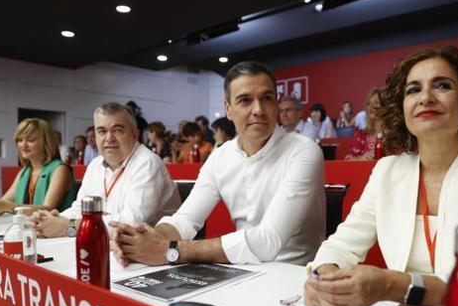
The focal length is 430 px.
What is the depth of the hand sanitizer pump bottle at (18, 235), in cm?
132.8
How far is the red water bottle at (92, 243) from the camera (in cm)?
100.7
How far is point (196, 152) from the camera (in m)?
5.15
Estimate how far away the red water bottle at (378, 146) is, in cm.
325.0
